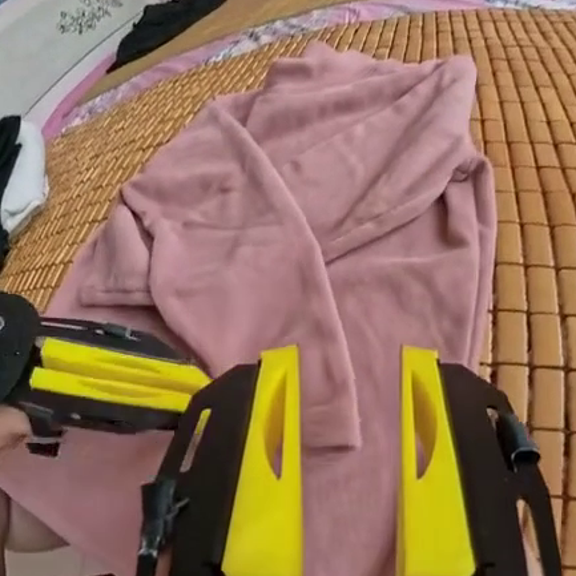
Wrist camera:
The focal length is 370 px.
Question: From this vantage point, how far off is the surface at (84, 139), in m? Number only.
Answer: 0.833

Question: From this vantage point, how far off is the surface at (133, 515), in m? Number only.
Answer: 0.245

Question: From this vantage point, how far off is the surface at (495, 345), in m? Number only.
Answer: 0.214

